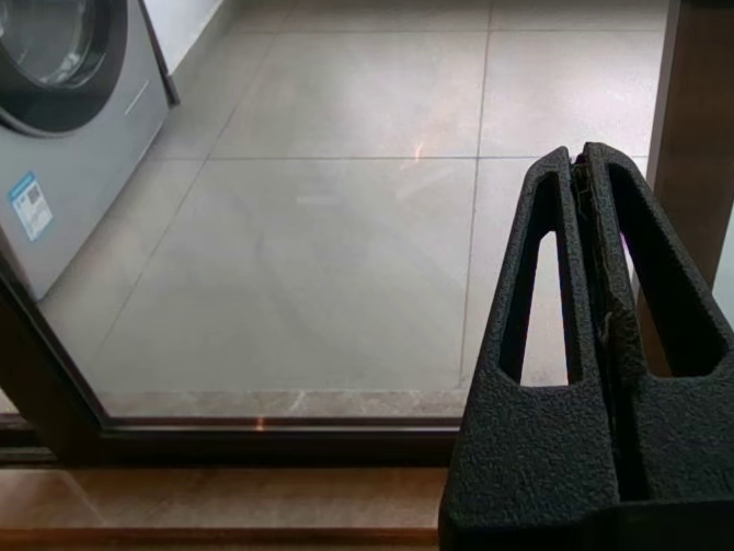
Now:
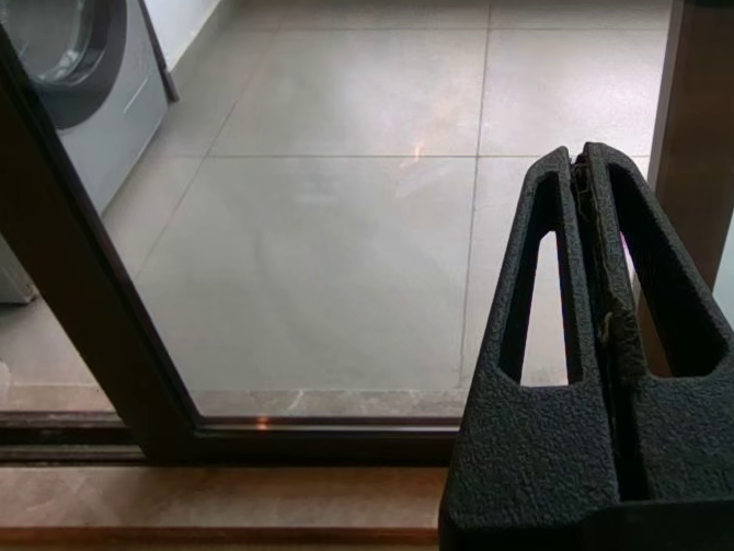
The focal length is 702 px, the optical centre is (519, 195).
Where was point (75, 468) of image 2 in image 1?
[76, 470]
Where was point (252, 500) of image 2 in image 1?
[253, 501]
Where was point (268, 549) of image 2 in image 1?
[270, 550]
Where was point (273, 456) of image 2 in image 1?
[274, 457]
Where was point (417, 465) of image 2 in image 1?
[418, 465]
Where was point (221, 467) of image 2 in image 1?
[223, 468]
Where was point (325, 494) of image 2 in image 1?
[327, 495]
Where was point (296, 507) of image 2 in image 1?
[297, 508]
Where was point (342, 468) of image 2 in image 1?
[343, 469]
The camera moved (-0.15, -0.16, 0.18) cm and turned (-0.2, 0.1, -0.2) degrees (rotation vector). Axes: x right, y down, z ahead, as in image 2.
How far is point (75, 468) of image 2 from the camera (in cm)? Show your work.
Match in image 1: (76, 470)
Lens distortion: small
With the camera's turn undone = (76, 470) rotated by (0.2, -0.1, 0.2) degrees = (74, 466)
Shift in y = 466 - 468 = -2 px, too small to triangulate
Depth by eye ≈ 94.2 cm
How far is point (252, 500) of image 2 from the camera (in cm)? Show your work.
Match in image 1: (253, 501)
Lens distortion: small
With the camera's turn undone = (253, 501) rotated by (0.2, -0.1, 0.2) degrees = (251, 497)
Shift in y = 497 - 500 = -3 px, too small to triangulate
Depth by eye ≈ 90.9 cm
